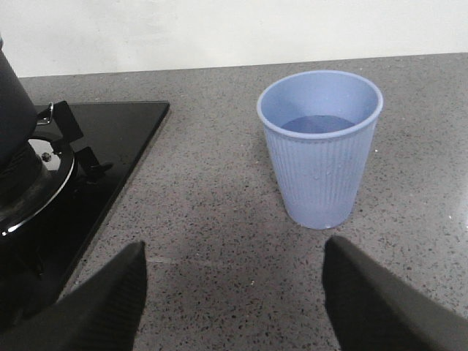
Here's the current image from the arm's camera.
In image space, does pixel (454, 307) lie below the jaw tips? yes
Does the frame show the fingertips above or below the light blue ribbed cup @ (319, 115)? below
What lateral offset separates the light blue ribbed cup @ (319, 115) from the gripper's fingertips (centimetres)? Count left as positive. -6.8
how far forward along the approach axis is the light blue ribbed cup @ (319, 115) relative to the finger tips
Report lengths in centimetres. 18.4
